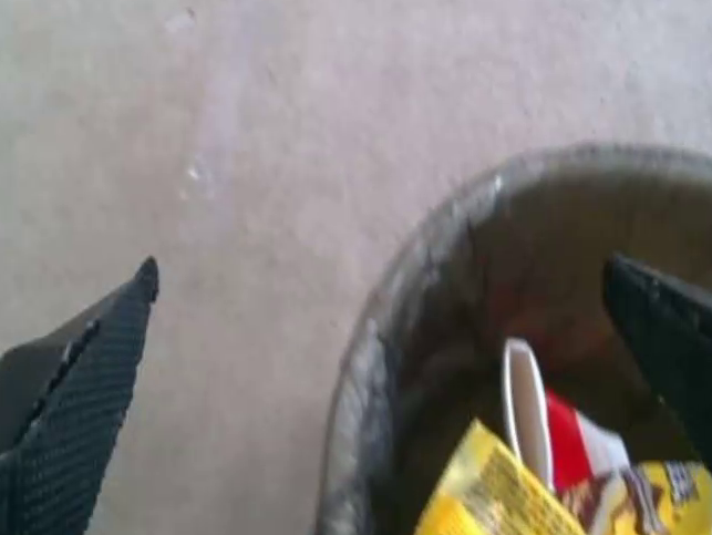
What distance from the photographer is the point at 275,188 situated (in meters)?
0.556

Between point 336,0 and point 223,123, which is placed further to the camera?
point 336,0

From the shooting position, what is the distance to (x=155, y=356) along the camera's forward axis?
0.472 meters

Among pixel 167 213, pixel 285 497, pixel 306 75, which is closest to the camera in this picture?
pixel 285 497

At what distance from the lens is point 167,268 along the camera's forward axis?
0.504m

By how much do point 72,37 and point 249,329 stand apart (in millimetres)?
367

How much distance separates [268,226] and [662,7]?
1.920 ft

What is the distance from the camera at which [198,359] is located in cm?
47.8

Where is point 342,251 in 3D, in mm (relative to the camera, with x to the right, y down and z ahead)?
(-14, -12, 534)

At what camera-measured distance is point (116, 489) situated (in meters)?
0.424

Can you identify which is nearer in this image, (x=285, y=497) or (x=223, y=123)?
(x=285, y=497)

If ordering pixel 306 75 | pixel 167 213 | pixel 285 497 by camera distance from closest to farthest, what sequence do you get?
1. pixel 285 497
2. pixel 167 213
3. pixel 306 75

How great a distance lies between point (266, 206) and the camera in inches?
21.46

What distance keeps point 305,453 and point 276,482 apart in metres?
0.029

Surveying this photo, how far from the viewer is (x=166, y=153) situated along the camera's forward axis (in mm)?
563

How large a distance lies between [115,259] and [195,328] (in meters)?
0.095

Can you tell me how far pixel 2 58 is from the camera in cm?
59.7

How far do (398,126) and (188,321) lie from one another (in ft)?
0.909

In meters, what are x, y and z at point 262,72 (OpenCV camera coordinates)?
(-0.109, -0.171, 0.627)

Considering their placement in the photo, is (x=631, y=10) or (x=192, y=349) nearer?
(x=192, y=349)

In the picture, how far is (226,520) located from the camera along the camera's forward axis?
423 mm

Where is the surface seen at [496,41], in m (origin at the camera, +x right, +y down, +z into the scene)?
(0.175, -0.212, 0.681)

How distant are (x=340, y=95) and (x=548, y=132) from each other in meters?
0.235
